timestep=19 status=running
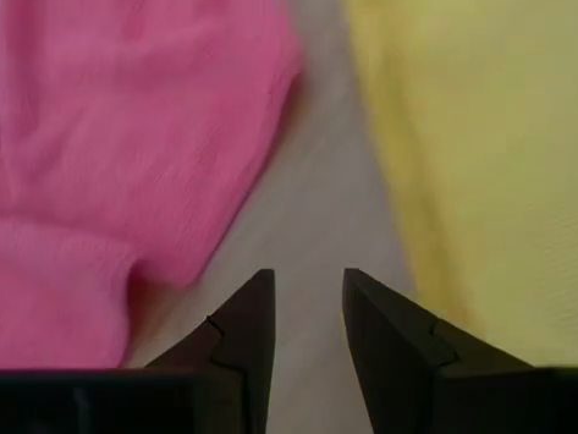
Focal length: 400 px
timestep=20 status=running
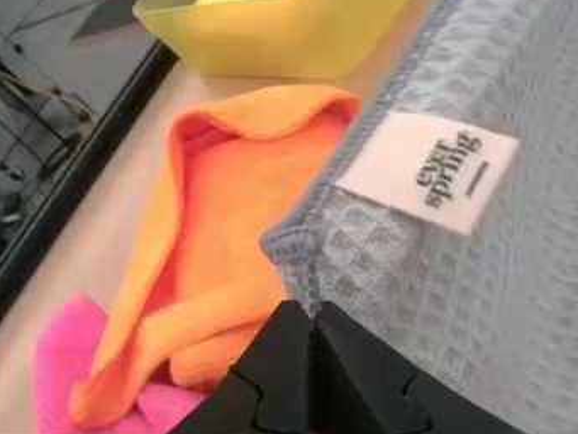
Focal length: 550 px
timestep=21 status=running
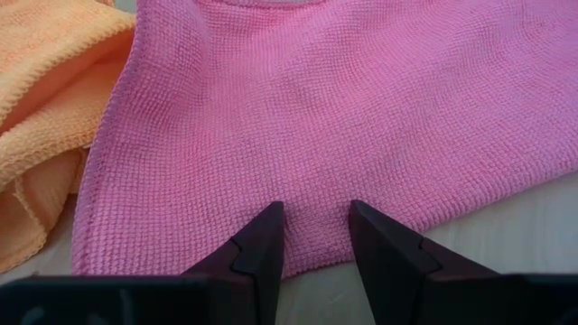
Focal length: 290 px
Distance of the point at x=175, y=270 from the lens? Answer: The point at x=175, y=270 has a depth from the camera of 10 centimeters.
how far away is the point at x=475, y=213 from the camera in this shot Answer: The distance between the camera and the point at x=475, y=213 comes out to 10 centimeters.
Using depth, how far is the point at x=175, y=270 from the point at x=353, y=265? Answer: The estimated distance from the point at x=353, y=265 to the point at x=175, y=270 is 6 centimeters.
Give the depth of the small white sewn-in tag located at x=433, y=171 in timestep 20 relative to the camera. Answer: The distance between the lens and the small white sewn-in tag located at x=433, y=171 in timestep 20 is 15 centimeters.
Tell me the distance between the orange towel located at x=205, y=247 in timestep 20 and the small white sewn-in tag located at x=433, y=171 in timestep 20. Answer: The orange towel located at x=205, y=247 in timestep 20 and the small white sewn-in tag located at x=433, y=171 in timestep 20 are 13 centimeters apart.
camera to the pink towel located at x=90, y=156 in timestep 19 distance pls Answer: The distance from the camera to the pink towel located at x=90, y=156 in timestep 19 is 20 centimeters.
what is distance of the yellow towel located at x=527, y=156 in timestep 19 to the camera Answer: Seen from the camera, the yellow towel located at x=527, y=156 in timestep 19 lies at a depth of 14 centimeters.
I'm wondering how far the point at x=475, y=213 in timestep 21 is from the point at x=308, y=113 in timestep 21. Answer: Measured in 3D, the distance from the point at x=308, y=113 in timestep 21 to the point at x=475, y=213 in timestep 21 is 7 centimeters.
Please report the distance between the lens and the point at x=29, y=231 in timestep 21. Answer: The depth at the point at x=29, y=231 in timestep 21 is 11 centimeters.
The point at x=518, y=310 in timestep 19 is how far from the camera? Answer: The camera is separated from the point at x=518, y=310 in timestep 19 by 13 centimeters.
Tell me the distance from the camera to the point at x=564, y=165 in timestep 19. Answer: As far as I can tell, the point at x=564, y=165 in timestep 19 is 13 centimeters from the camera.
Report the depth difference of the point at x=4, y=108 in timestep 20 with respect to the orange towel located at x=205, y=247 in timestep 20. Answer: Measured from the camera, the point at x=4, y=108 in timestep 20 sits behind the orange towel located at x=205, y=247 in timestep 20 by 266 centimeters.
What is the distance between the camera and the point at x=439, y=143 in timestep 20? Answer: The estimated depth of the point at x=439, y=143 in timestep 20 from the camera is 16 centimeters.
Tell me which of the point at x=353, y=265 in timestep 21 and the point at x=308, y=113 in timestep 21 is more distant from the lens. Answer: Of the pair the point at x=353, y=265 in timestep 21 and the point at x=308, y=113 in timestep 21, the one farther out is the point at x=308, y=113 in timestep 21.
